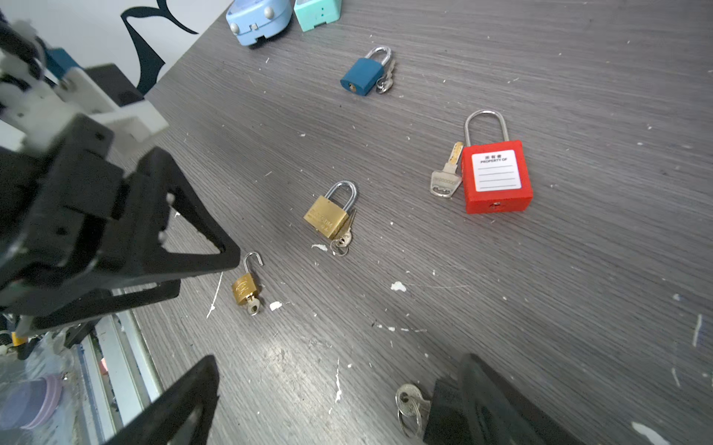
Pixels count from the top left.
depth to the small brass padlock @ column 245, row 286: 22.1 cm
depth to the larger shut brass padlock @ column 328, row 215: 22.1 cm
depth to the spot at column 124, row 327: 26.3 cm
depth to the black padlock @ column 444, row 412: 14.1 cm
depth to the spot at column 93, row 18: 44.1 cm
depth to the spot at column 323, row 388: 17.8 cm
